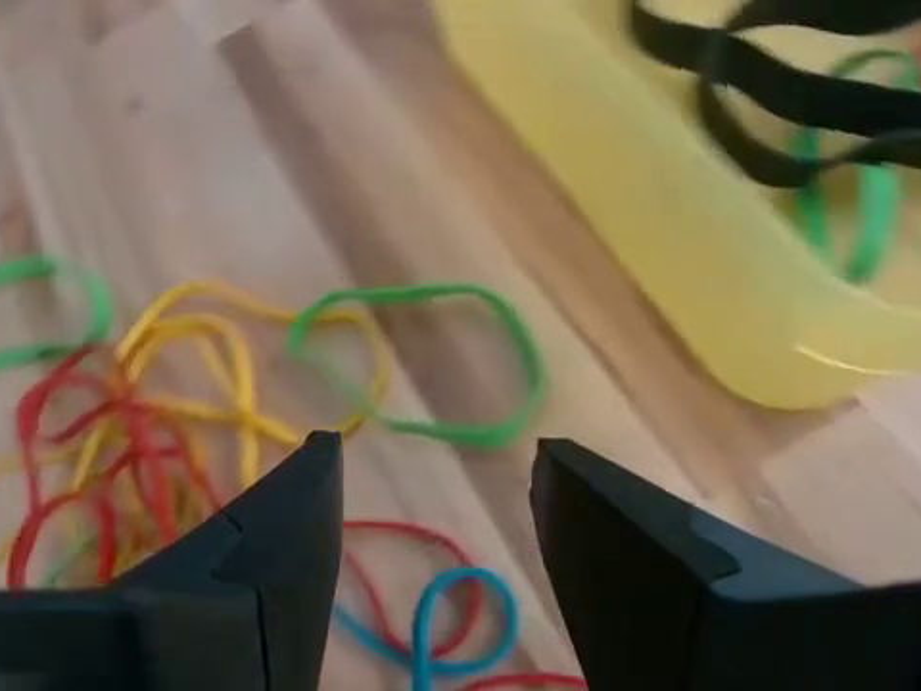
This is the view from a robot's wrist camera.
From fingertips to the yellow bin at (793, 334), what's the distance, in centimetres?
Around 6.4 centimetres, I'd say.
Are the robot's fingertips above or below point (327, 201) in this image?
In the image, the robot's fingertips are below point (327, 201).
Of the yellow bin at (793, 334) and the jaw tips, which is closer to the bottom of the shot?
The jaw tips are closer to the bottom edge than the yellow bin at (793, 334).
